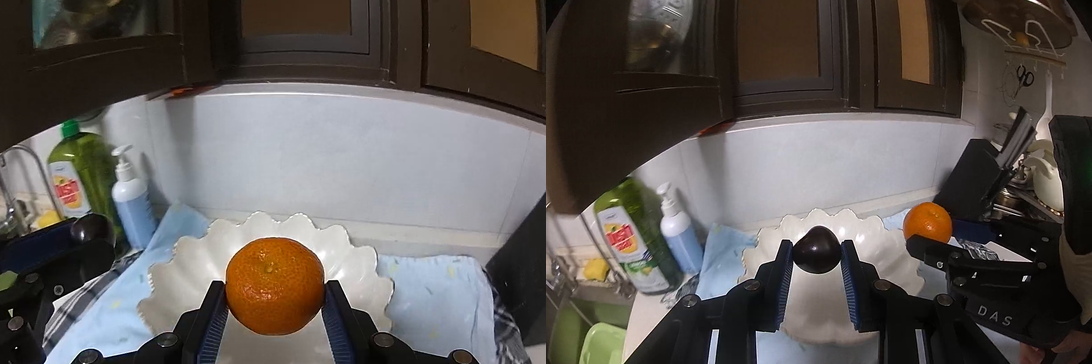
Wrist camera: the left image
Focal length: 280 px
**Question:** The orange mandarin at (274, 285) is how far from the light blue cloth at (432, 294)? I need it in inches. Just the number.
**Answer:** 12.7

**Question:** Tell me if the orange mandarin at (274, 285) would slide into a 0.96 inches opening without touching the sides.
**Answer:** No.

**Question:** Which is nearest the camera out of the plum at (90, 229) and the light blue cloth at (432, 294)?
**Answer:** plum

